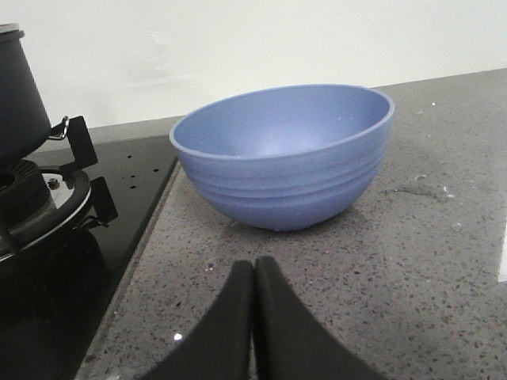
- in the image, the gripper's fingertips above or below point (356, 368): Above
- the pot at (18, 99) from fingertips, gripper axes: Left by 17 cm / up by 3 cm / forward by 19 cm
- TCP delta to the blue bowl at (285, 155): Right by 2 cm / up by 1 cm / forward by 10 cm
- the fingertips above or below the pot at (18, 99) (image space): Below
